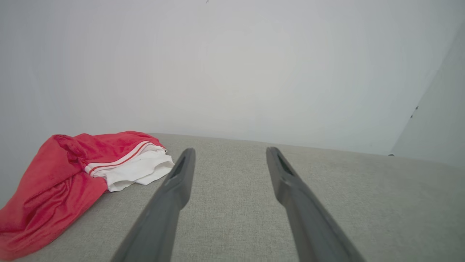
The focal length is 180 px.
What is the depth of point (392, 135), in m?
0.666
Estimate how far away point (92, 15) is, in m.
0.475
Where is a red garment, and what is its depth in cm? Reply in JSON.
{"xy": [59, 191], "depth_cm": 23.6}
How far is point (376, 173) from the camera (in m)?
0.379
